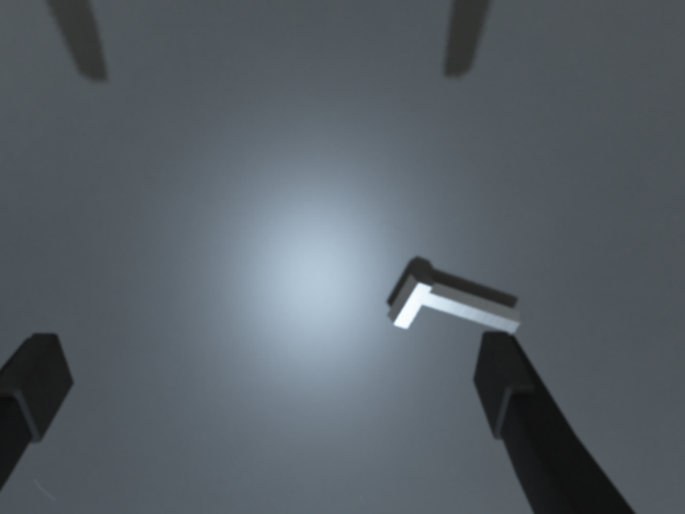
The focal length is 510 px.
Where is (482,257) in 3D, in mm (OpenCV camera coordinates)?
(48, 0, 178)

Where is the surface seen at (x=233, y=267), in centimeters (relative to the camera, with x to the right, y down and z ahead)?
(-3.8, 0.4, 17.5)

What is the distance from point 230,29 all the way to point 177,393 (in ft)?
0.464

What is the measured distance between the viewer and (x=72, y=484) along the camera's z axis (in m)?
0.233

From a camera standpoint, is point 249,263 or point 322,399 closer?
point 249,263

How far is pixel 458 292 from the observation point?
18.0 centimetres

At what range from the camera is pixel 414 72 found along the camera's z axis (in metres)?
0.144

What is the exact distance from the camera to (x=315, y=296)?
18.4 cm

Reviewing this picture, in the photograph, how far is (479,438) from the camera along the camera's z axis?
22.9cm

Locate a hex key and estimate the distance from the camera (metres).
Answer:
[448, 301], 0.177 metres

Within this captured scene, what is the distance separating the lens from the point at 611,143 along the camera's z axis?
0.159 m

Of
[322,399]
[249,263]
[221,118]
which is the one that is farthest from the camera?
[322,399]

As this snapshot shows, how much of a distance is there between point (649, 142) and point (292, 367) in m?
0.146

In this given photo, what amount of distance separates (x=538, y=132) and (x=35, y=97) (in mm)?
149

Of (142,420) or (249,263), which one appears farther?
(142,420)

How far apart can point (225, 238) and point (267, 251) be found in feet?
0.049

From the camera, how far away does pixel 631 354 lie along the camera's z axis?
0.677 feet

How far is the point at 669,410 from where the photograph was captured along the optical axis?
22.5 cm
